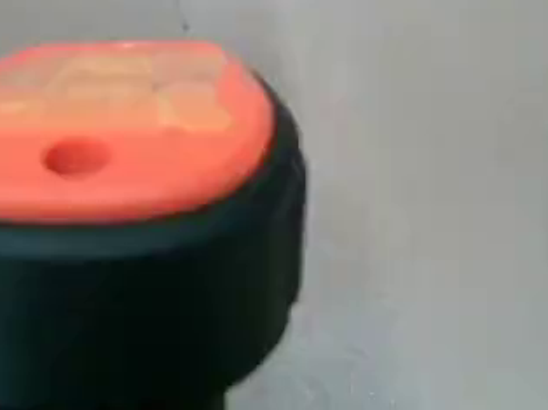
Query: Does the scanner @ (x=84, y=231) lie farther from the camera than the surface at (x=308, y=358)?
Result: No.
Query: Does the surface at (x=494, y=372) lie farther from the camera than the surface at (x=252, y=341)?
Result: Yes.
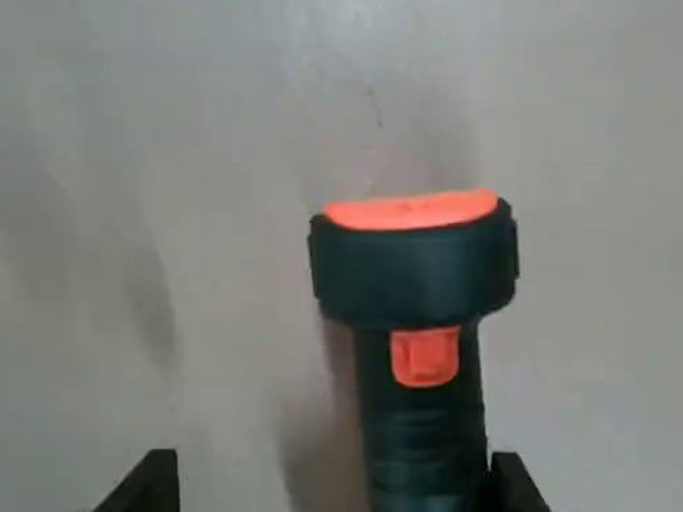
Query: Does the scanner @ (x=411, y=273) lie farther from the camera than the surface at (x=41, y=146)?
Result: No.
Query: Does the surface at (x=680, y=447) lie farther from the camera than the surface at (x=11, y=36)?
Result: Yes.
